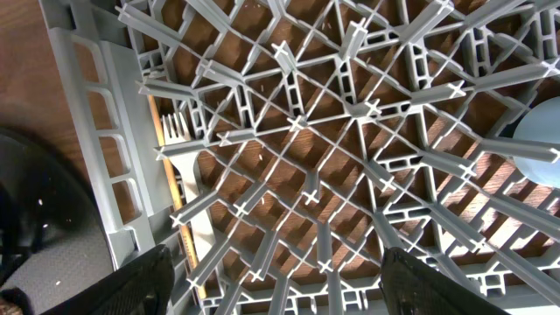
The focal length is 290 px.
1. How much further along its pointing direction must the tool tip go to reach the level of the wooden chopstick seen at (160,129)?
202 millimetres
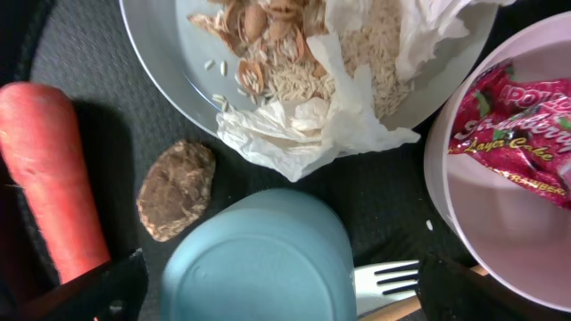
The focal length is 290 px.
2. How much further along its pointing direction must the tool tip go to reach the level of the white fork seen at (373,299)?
42 millimetres
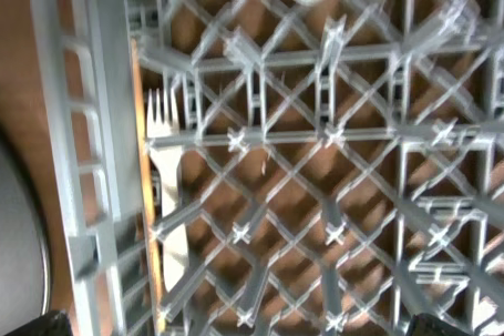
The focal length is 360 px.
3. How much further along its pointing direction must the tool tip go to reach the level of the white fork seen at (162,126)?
202 millimetres
